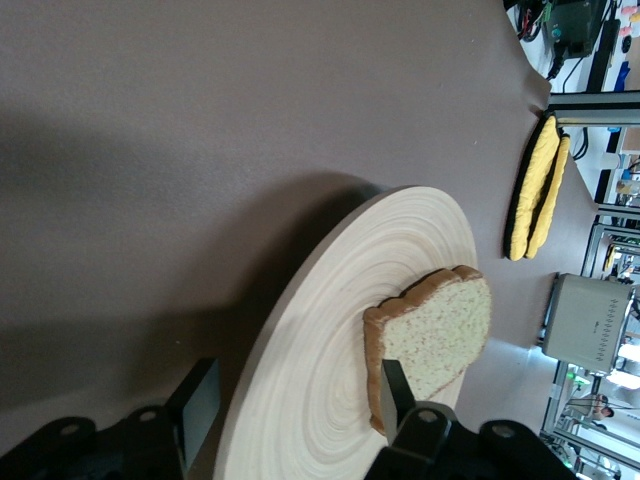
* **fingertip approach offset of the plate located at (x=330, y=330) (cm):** 9.2
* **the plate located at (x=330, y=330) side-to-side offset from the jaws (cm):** right by 1.5
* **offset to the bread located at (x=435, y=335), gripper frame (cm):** right by 10.4; down by 2.9; forward by 15.9
